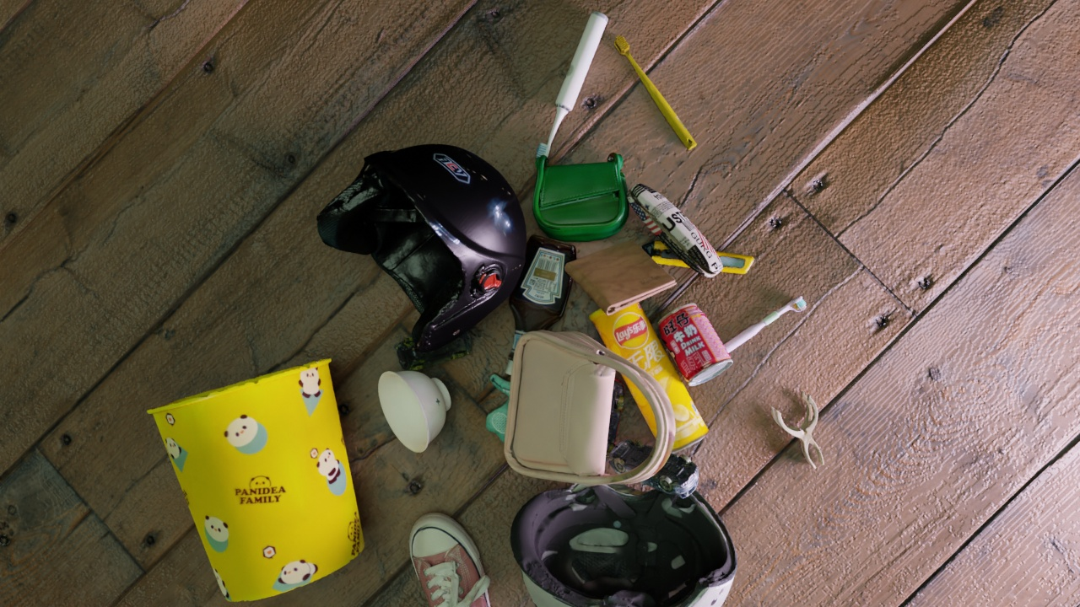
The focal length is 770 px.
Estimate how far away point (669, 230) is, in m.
1.003
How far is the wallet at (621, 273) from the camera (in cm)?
102.9
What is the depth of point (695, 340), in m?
0.994
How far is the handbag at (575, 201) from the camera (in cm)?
106.3
